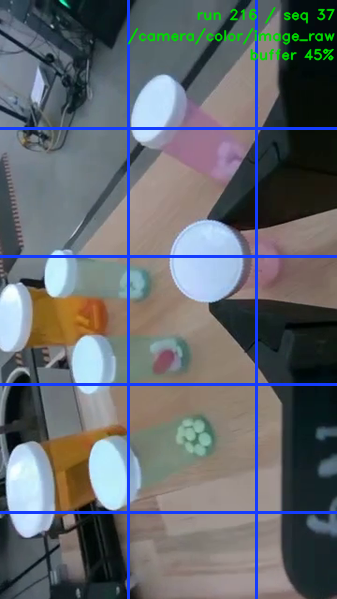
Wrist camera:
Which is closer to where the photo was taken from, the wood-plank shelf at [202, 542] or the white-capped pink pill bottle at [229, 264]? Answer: the white-capped pink pill bottle
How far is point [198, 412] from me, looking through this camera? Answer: 16.9 centimetres
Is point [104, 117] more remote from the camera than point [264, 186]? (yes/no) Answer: yes
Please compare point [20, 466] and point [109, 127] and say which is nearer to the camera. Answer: point [20, 466]
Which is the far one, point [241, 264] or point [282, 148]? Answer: point [241, 264]
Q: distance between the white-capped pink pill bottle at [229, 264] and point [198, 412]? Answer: 11.2 centimetres
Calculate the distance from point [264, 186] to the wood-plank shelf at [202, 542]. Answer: 39.5 centimetres
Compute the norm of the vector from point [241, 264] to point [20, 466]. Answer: 16.9 centimetres
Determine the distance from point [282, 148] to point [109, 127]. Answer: 236.1 centimetres
